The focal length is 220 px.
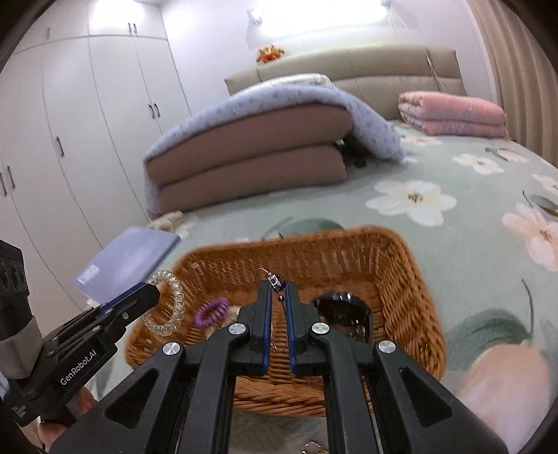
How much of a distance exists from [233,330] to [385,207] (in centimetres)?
37.9

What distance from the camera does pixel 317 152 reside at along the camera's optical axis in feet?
1.69

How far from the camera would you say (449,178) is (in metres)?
0.40

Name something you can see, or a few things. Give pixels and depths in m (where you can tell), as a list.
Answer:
- dark bead [276,281]
- purple spiral tie [211,310]
- pink quilt [453,111]
- wicker basket [412,279]: 0.156 m

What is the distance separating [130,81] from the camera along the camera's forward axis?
3.340ft

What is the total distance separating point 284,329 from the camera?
211 millimetres

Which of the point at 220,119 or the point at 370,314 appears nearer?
the point at 370,314

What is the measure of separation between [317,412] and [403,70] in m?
1.79

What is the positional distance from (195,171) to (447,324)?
2.188 feet

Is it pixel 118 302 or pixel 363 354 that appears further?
pixel 118 302

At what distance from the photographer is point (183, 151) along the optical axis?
55.2 centimetres

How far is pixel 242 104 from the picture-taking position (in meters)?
0.48

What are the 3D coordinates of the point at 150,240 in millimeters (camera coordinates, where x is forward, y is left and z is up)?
(464, 316, -19)

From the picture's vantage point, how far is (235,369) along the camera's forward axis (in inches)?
2.65

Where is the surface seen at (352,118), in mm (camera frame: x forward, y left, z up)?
(464, -188, 286)

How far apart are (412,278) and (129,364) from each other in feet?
0.92

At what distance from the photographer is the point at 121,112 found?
3.297ft

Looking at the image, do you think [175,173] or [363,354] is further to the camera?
[175,173]
